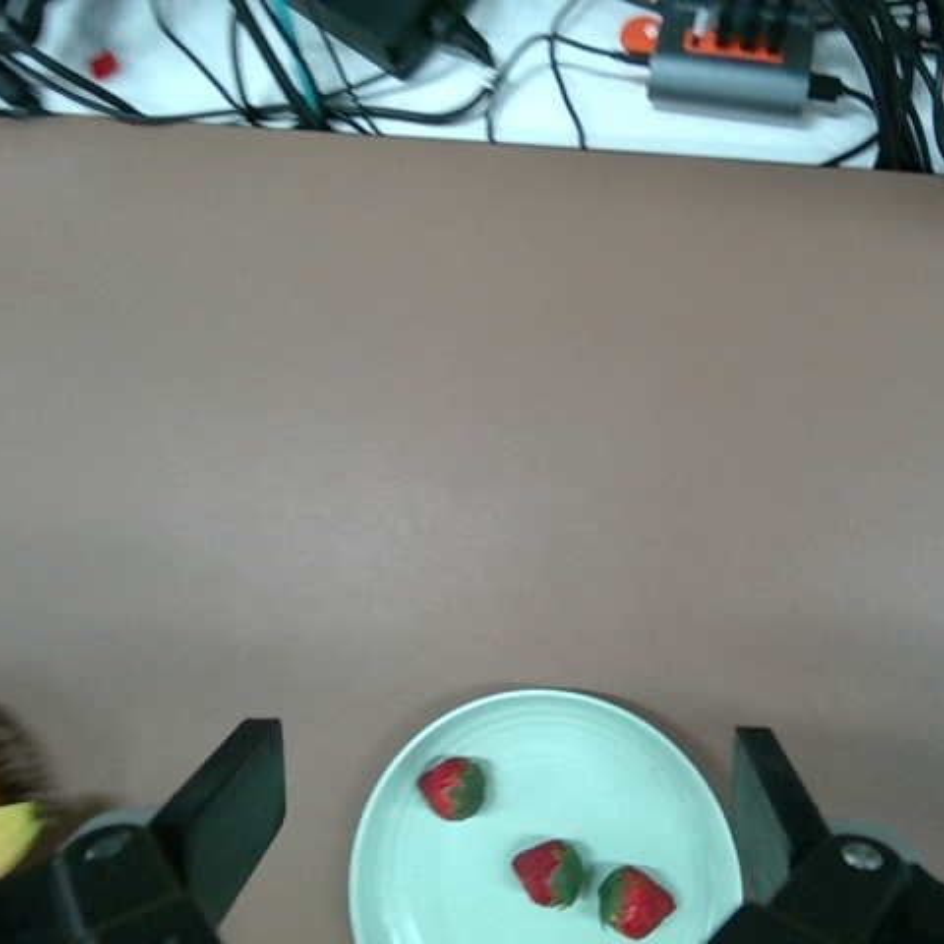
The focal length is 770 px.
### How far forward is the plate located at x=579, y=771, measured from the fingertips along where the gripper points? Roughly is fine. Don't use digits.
Twenty-four centimetres

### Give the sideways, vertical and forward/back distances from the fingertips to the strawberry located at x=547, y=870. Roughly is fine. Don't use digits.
Right: one centimetre / down: fifteen centimetres / forward: twenty centimetres

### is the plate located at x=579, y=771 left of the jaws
No

